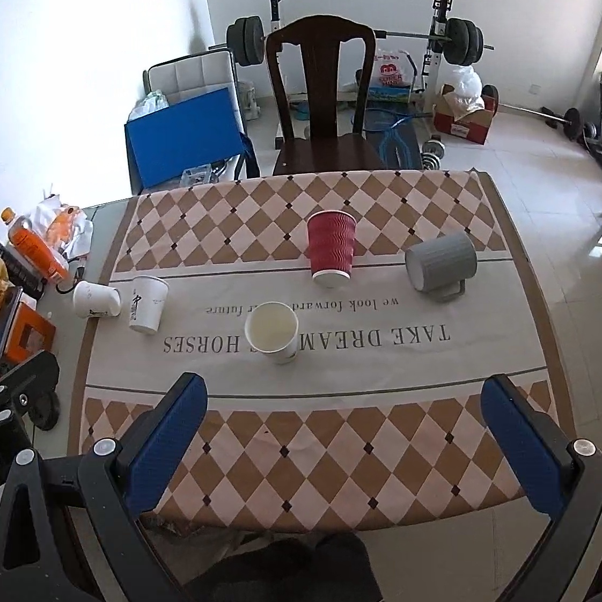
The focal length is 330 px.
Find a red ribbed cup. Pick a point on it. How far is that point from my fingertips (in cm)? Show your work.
Where the fingertips would meet: at (345, 372), depth: about 12.9 cm
Red ribbed cup: at (331, 254), depth: about 52.7 cm
Ahead = object depth - fingertip depth = 52.7 - 12.9 = 39.8 cm
Right of the fingertips: about -1.9 cm
Down from the fingertips: about -8.0 cm
Straight-line distance = sqrt(ahead^2 + right^2 + down^2) = sqrt(39.8^2 + (-1.9)^2 + (-8.0)^2) = 40.6 cm
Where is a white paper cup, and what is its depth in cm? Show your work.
Pixel: (272, 326)
Opposite edges: (243, 332), (298, 332)
Size in the image = 298 - 243 = 55 px
Actual size: about 7.6 cm
Depth = focal length * actual size / size in the image = 330 * 7.6 / 55 = 45.6 cm
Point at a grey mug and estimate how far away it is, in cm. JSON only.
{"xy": [440, 262], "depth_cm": 50.8}
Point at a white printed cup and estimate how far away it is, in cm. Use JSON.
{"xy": [148, 302], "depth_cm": 49.2}
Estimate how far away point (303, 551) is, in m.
0.717
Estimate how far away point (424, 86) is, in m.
1.983
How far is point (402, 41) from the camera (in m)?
1.841
